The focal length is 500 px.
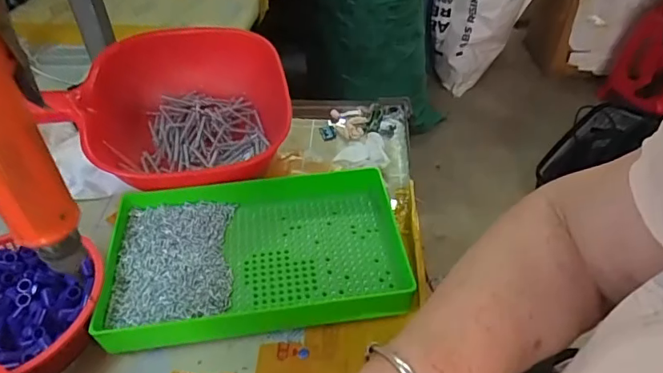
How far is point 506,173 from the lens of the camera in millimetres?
1648

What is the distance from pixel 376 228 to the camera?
46.0cm

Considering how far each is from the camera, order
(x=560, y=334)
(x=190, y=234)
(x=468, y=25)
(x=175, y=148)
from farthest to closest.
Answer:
(x=468, y=25)
(x=175, y=148)
(x=190, y=234)
(x=560, y=334)

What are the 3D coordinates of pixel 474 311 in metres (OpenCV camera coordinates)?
(0.085, 0.074, 0.295)

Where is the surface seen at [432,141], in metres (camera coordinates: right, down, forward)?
(0.341, -0.152, 1.677)

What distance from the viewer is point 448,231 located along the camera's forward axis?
1.421 m

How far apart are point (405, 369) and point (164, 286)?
0.735ft

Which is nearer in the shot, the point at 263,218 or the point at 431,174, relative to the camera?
the point at 263,218

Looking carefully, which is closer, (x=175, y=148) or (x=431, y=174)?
(x=175, y=148)

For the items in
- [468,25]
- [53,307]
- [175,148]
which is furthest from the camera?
[468,25]

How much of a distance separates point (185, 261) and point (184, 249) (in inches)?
0.56

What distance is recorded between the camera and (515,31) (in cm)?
203.1

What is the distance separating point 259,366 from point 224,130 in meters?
0.273

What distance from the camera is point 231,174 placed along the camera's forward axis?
457 mm

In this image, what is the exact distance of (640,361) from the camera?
0.696ft

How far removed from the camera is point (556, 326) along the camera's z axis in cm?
30.6

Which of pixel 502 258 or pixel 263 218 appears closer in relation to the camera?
pixel 502 258

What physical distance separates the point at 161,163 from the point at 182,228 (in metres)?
0.116

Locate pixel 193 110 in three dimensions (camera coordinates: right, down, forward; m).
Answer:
(-0.159, -0.087, 0.573)

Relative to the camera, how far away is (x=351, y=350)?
1.262 feet

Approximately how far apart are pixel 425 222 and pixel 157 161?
3.253 ft

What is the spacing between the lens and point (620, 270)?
0.303m

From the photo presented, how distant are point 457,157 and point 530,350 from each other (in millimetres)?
1401
